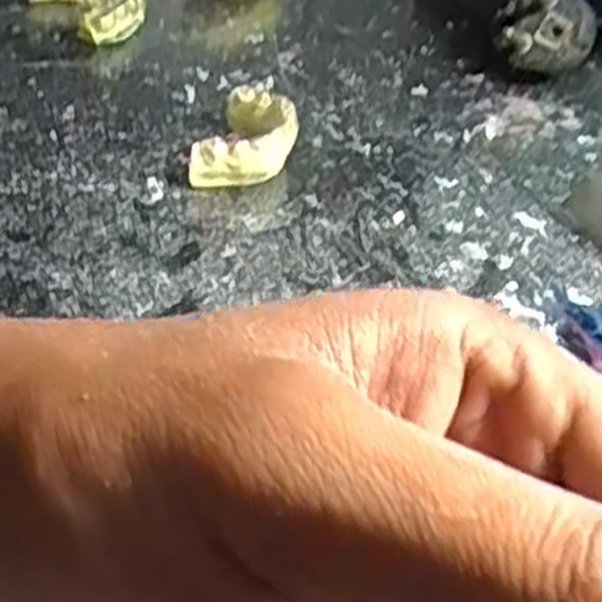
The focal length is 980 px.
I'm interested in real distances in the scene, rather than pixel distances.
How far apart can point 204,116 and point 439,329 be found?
0.238 metres

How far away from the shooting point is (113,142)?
337mm

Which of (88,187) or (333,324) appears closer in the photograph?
(333,324)

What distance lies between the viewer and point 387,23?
449mm

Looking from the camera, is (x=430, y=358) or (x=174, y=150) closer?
(x=430, y=358)

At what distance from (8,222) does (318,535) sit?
0.216 metres

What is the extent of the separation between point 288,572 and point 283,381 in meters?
0.021

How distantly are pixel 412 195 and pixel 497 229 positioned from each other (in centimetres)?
3.1

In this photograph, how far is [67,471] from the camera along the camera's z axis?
0.112 meters

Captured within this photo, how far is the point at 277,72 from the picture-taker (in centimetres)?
39.5

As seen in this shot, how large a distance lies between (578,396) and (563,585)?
0.128 feet

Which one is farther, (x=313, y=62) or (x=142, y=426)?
(x=313, y=62)

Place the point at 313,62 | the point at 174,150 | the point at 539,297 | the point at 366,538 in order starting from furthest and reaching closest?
the point at 313,62 > the point at 174,150 > the point at 539,297 > the point at 366,538

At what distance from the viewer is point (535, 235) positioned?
0.328 meters

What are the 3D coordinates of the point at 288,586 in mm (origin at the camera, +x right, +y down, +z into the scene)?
(-1, 32, 109)

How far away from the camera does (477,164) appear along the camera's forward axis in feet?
1.177

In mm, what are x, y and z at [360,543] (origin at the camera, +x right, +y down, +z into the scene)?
(6, 26, 104)

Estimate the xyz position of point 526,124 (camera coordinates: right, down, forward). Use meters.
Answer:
(0.087, -0.069, 0.388)

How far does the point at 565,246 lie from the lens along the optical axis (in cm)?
32.6

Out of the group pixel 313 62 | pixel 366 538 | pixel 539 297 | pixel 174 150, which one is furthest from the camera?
pixel 313 62

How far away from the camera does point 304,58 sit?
1.335 feet

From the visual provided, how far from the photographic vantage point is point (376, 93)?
390 millimetres

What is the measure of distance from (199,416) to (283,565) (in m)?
0.019
